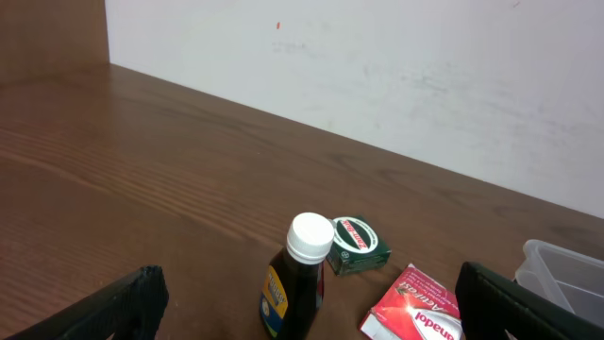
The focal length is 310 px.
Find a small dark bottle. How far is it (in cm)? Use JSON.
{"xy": [293, 288], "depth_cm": 20.8}
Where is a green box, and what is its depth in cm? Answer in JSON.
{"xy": [360, 253], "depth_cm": 31.4}
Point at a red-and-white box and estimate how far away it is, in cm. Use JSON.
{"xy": [413, 314], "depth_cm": 25.5}
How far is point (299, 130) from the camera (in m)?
0.593
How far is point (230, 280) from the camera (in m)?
0.283
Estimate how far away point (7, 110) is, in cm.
42.4
